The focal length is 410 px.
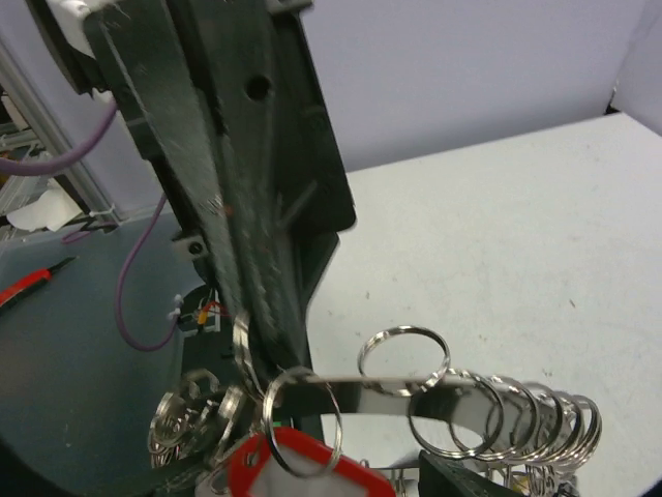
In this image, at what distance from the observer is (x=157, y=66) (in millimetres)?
111

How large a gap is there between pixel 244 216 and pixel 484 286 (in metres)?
0.508

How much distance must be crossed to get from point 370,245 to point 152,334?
34.5 cm

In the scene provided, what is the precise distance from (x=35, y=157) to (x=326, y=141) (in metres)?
1.210

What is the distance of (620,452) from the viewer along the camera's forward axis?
15.11 inches

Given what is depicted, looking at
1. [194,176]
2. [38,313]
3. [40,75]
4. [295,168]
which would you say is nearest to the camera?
[194,176]

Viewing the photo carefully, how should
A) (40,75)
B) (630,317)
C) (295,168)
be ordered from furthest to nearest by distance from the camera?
1. (40,75)
2. (630,317)
3. (295,168)

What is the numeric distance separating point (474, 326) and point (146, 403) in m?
0.418

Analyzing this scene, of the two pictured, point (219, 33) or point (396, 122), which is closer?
point (219, 33)

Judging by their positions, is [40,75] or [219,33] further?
[40,75]

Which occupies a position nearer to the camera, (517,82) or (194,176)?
(194,176)

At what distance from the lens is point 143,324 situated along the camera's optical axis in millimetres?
591

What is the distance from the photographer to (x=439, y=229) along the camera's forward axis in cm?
63.4

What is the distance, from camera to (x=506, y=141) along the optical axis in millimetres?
767

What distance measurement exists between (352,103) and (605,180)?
0.434 m

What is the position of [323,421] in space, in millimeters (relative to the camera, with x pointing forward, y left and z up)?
(447, 6, -193)

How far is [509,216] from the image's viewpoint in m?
0.628

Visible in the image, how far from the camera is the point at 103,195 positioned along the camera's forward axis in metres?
0.746

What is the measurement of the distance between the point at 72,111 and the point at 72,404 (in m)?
0.440

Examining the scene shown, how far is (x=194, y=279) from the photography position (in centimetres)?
63.7

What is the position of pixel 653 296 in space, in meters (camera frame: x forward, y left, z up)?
(0.491, -0.396, -0.061)

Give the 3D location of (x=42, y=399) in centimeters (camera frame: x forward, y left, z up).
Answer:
(53.1, 37.8, -20.1)

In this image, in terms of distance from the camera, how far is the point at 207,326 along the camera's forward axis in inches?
21.76
